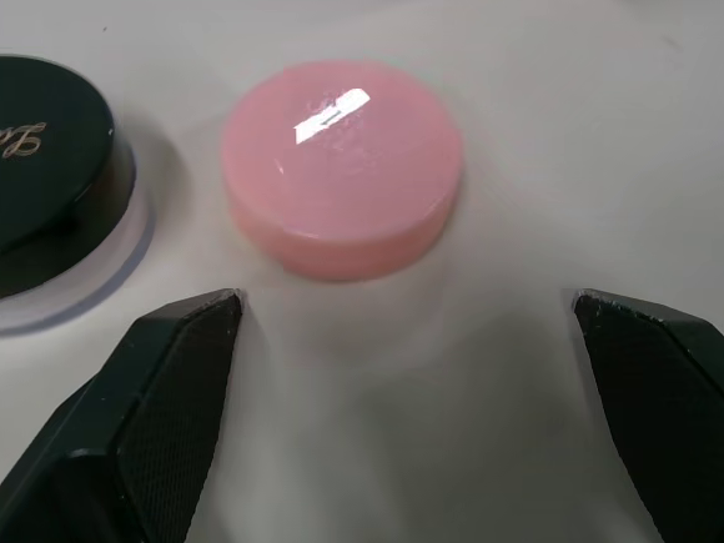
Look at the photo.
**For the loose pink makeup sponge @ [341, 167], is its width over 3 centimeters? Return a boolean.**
true

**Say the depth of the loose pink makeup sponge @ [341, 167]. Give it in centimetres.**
approximately 10.2 centimeters

